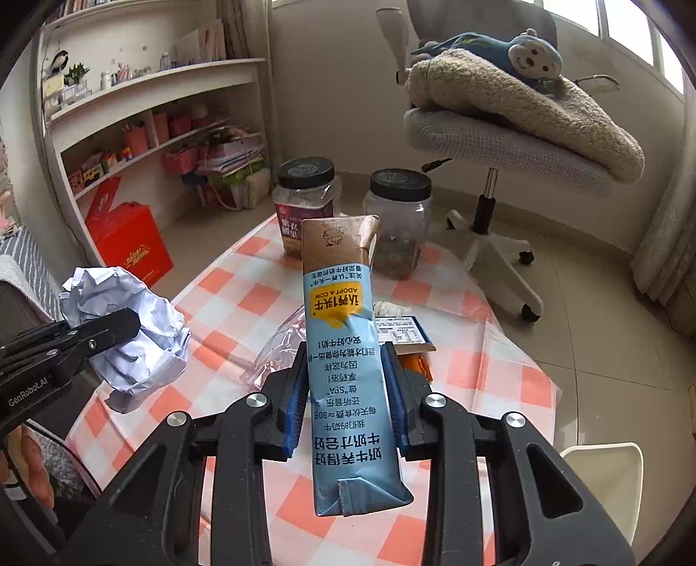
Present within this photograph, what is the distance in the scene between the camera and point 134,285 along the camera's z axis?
122 mm

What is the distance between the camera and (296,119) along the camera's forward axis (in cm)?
115.6

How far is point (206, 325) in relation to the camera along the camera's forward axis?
1.244 ft

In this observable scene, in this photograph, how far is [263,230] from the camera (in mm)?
572

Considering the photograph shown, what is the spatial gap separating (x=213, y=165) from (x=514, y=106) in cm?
117.2

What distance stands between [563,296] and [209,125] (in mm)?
1720

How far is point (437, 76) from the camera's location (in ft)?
1.078

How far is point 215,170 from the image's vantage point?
1.029 m

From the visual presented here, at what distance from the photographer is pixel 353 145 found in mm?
1174

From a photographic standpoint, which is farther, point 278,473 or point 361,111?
point 361,111

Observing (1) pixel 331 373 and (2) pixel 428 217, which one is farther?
(2) pixel 428 217

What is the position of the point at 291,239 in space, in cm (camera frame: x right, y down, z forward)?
(-10.0, -8.0, 46.3)

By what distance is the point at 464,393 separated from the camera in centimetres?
28.8

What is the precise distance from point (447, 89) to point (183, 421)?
511mm

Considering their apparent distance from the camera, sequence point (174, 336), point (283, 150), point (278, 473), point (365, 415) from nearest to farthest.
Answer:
1. point (365, 415)
2. point (174, 336)
3. point (278, 473)
4. point (283, 150)

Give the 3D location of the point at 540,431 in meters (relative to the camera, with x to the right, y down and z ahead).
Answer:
(0.241, 0.184, 0.233)

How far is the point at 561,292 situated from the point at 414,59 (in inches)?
35.53

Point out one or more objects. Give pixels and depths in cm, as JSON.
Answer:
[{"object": "flattened blue-and-brown milk carton", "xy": [348, 361], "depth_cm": 8.3}]
